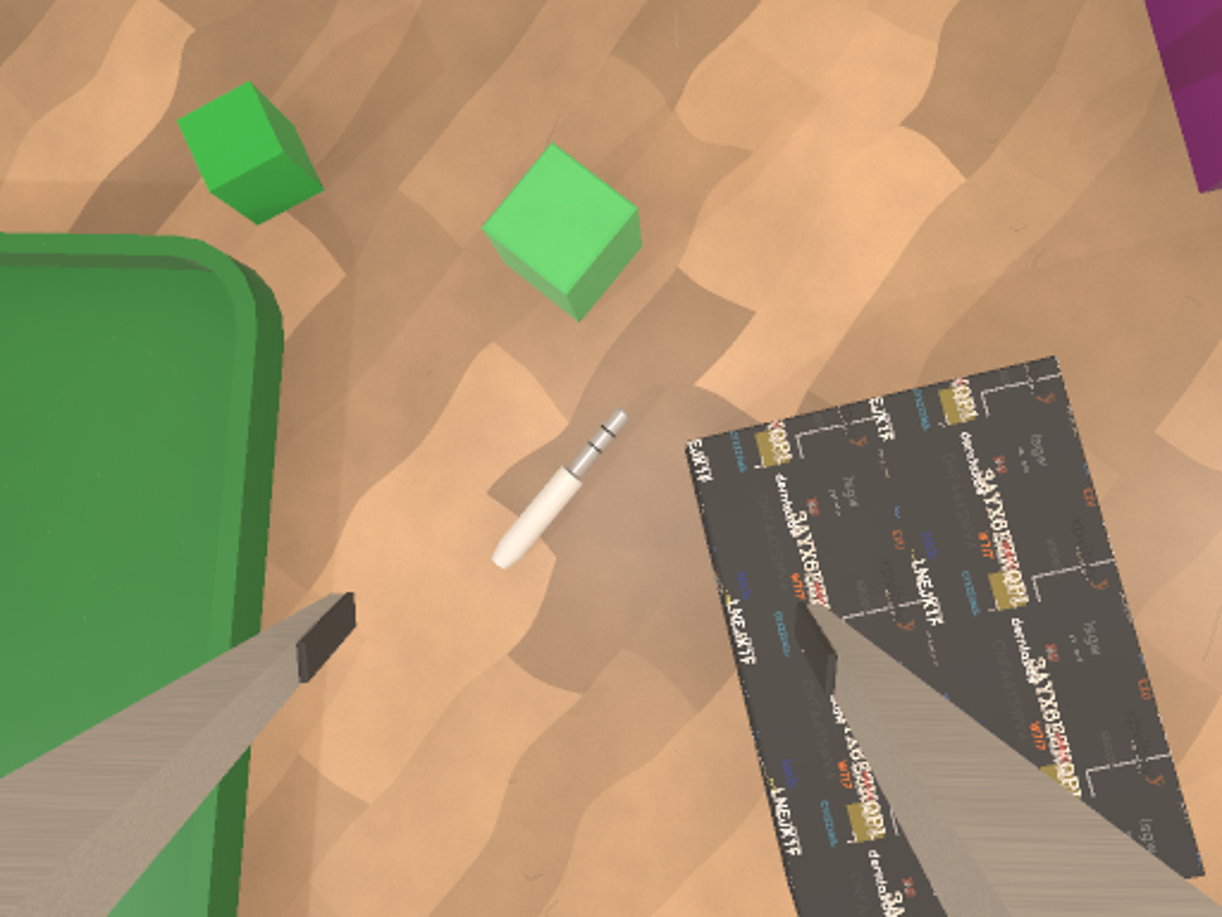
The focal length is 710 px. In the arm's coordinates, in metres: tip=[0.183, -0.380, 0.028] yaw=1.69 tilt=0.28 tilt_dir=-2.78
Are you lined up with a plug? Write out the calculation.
Plug: pixel (554, 495)
Going straight down, the gripper lands at: (612, 572)
Offset right in the image ≈ -0.020 m
Offset up in the image ≈ 0.028 m
Image right, in the arm's axes = (cos(yaw), sin(yaw)) = (cos(1.69), sin(1.69)) = (-0.119, 0.993)
Image up, in the arm's axes = (-sin(yaw), cos(yaw)) = (-0.993, -0.119)
Move = offset right × image right + offset up × image up = -0.020 × (-0.119, 0.993) + 0.028 × (-0.993, -0.119) = (-0.025, -0.023) m
New position = tip + move = (0.183, -0.380) + (-0.025, -0.023) = (0.158, -0.403) m
Distance to move = √((-0.025)² + (-0.023)²) = 0.034 m
Lined up (within 0.02 m)? 0.034 ≥ 0.02, so no
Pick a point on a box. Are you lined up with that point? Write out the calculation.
Box: pixel (948, 591)
Going straight down, the gripper lands at: (612, 572)
Offset right in the image ≈ 0.104 m
Offset up in the image ≈ 0.001 m
Image right, in the arm's axes = (cos(yaw), sin(yaw)) = (cos(1.69), sin(1.69)) = (-0.119, 0.993)
Image up, in the arm's axes = (-sin(yaw), cos(yaw)) = (-0.993, -0.119)
Move = offset right × image right + offset up × image up = 0.104 × (-0.119, 0.993) + 0.001 × (-0.993, -0.119) = (-0.013, 0.103) m
New position = tip + move = (0.183, -0.380) + (-0.013, 0.103) = (0.170, -0.277) m
Distance to move = √((-0.013)² + 0.103²) = 0.104 m
Lined up (within 0.02 m)? 0.104 ≥ 0.02, so no
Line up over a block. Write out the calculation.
Block: pixel (566, 232)
Going straight down, the gripper lands at: (612, 572)
Offset right in the image ≈ -0.015 m
Offset up in the image ≈ 0.114 m
Image right, in the arm's axes = (cos(yaw), sin(yaw)) = (cos(1.69), sin(1.69)) = (-0.119, 0.993)
Image up, in the arm's axes = (-sin(yaw), cos(yaw)) = (-0.993, -0.119)
Move = offset right × image right + offset up × image up = -0.015 × (-0.119, 0.993) + 0.114 × (-0.993, -0.119) = (-0.111, -0.028) m
New position = tip + move = (0.183, -0.380) + (-0.111, -0.028) = (0.072, -0.408) m
Distance to move = √((-0.111)² + (-0.028)²) = 0.114 m
Already lined up (within 0.02 m)? 0.114 ≥ 0.02, so no
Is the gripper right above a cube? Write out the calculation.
Cube: pixel (249, 154)
Going straight down, the gripper lands at: (612, 572)
Offset right in the image ≈ -0.130 m
Offset up in the image ≈ 0.145 m
Image right, in the arm's axes = (cos(yaw), sin(yaw)) = (cos(1.69), sin(1.69)) = (-0.119, 0.993)
Image up, in the arm's axes = (-sin(yaw), cos(yaw)) = (-0.993, -0.119)
Move = offset right × image right + offset up × image up = -0.130 × (-0.119, 0.993) + 0.145 × (-0.993, -0.119) = (-0.129, -0.146) m
New position = tip + move = (0.183, -0.380) + (-0.129, -0.146) = (0.054, -0.526) m
Distance to move = √((-0.129)² + (-0.146)²) = 0.195 m
Lined up (within 0.02 m)? 0.195 ≥ 0.02, so no
